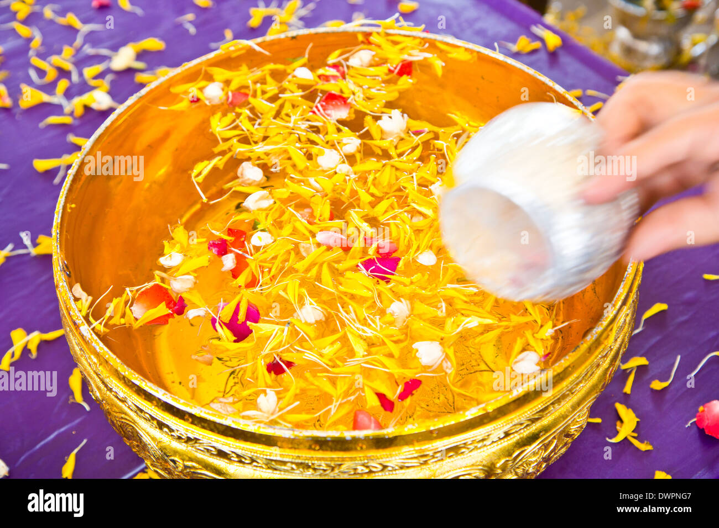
Question: Which one is deeper in the image, the large gold bowl rim or the point at (x=365, y=173)?
Answer: the point at (x=365, y=173)

Question: Which one is deeper in the image, the point at (x=560, y=246) or the point at (x=610, y=436)?
Answer: the point at (x=610, y=436)

Question: Does the gap between the lens and the silver cup exceed 20 cm? Write 1 for yes and 0 for no.
Answer: 1

Question: distance camera the point at (x=271, y=441)
Answer: 37.7 cm

Question: Estimate the true distance between the large gold bowl rim at (x=285, y=430) and the silver cup at (x=534, y=205).
Answer: 14.1 cm

